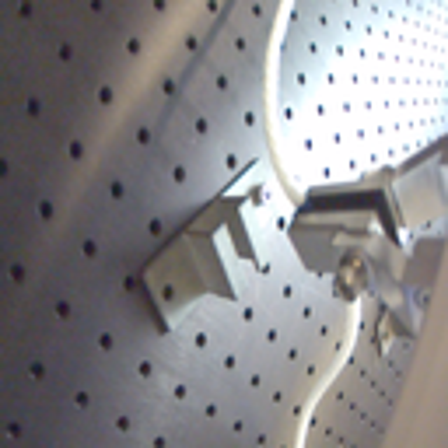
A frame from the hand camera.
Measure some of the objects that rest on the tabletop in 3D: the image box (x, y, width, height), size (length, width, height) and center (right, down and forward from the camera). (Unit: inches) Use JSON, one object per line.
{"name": "metal bracket", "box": [144, 161, 140, 168], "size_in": [3.7, 1.5, 1.1], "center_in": [0.3, 0.3, 7.6]}

